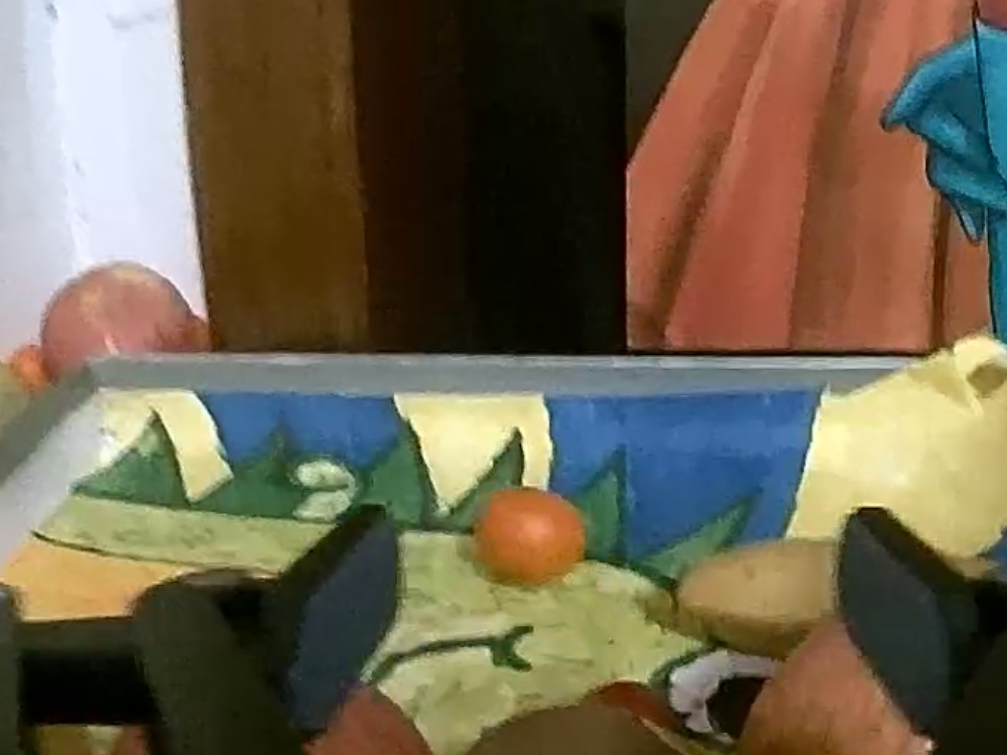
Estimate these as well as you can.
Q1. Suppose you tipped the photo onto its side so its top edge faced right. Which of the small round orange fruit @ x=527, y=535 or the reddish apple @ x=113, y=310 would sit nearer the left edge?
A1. the small round orange fruit

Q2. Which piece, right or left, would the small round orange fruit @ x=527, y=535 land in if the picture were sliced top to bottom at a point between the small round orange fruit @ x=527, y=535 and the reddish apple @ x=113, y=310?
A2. right

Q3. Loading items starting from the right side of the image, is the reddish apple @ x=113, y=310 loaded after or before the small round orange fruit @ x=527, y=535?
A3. after

